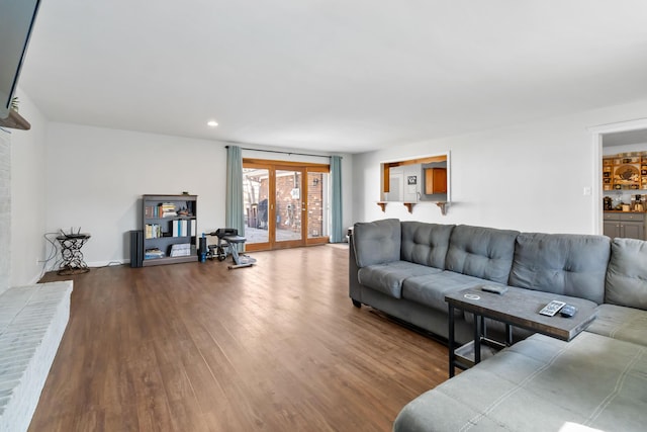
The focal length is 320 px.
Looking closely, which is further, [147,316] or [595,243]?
[147,316]

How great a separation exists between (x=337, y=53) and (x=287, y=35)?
19.0 inches

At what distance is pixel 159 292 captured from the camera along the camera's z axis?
3953mm

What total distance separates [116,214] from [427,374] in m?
5.68

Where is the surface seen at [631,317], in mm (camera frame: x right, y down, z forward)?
(1824, 599, 1902)

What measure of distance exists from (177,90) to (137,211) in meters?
3.10

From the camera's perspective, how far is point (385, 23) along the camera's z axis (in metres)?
2.28

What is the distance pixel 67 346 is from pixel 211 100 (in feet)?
9.65

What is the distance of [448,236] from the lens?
10.4 feet

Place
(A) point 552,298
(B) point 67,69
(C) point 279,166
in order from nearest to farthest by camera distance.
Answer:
(A) point 552,298, (B) point 67,69, (C) point 279,166

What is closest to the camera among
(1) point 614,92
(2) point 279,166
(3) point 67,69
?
(3) point 67,69

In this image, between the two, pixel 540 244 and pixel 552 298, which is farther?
pixel 540 244

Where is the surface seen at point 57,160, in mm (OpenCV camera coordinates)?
(-4276, -892, 5152)

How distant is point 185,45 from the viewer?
258 cm

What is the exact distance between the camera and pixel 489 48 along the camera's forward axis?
2.64 m

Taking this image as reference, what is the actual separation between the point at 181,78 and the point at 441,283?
124 inches

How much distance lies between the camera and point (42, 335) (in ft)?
6.63

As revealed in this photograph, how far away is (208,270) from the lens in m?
5.22

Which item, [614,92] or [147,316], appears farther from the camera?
[614,92]

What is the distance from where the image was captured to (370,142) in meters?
6.84

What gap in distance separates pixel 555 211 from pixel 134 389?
5.70 meters

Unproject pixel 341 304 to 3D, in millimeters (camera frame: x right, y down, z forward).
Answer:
(195, 969, 3535)

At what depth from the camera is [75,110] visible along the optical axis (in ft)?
14.6
